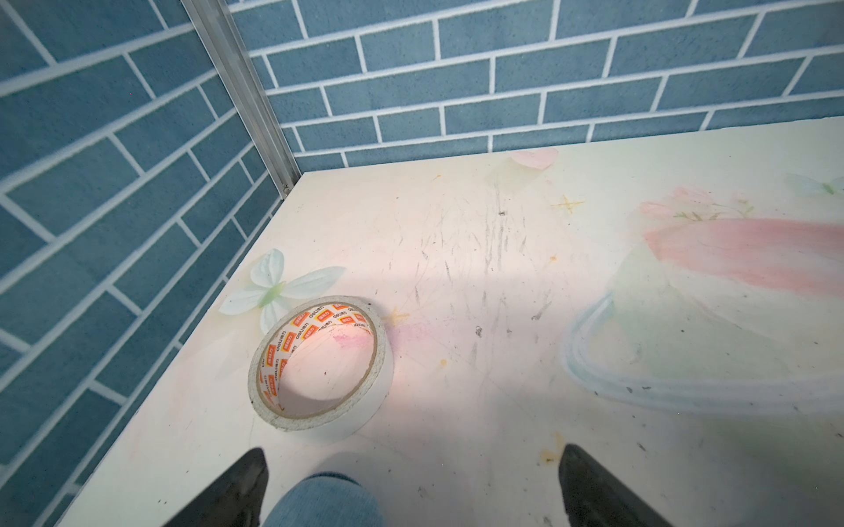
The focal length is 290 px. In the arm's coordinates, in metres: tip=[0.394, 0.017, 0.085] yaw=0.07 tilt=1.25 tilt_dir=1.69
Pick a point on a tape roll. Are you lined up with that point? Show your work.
Tape roll: pixel (365, 406)
Going straight down, the gripper lands at: (431, 511)
Gap right in the image ≈ -0.036 m
Gap up in the image ≈ 0.048 m
Image right, in the arm's axes = (cos(yaw), sin(yaw)) = (cos(0.07), sin(0.07)) = (0.998, 0.070)
Image up, in the arm's axes = (-sin(yaw), cos(yaw)) = (-0.070, 0.998)
Move = gap right × image right + gap up × image up = -0.036 × (0.998, 0.070) + 0.048 × (-0.070, 0.998) = (-0.039, 0.045) m
Target = tip + move = (0.394, 0.017) + (-0.039, 0.045) = (0.355, 0.062) m
Length of the move = √((-0.039)² + 0.045²) = 0.060 m
Lined up (within 0.02 m)? 0.060 ≥ 0.02, so no
